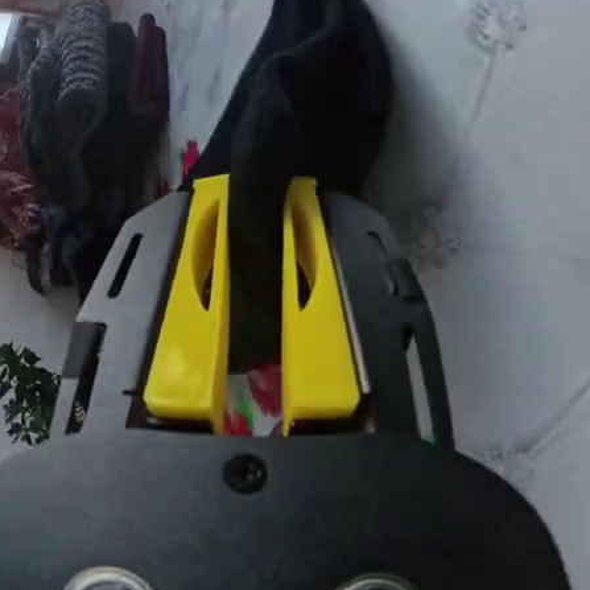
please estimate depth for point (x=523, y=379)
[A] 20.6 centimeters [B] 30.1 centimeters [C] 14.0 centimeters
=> A
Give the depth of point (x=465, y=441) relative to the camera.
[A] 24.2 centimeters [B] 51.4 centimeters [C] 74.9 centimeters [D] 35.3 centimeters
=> A
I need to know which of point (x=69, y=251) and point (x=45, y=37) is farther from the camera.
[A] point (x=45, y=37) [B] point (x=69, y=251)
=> B
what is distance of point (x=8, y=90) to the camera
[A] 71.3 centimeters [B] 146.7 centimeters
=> B
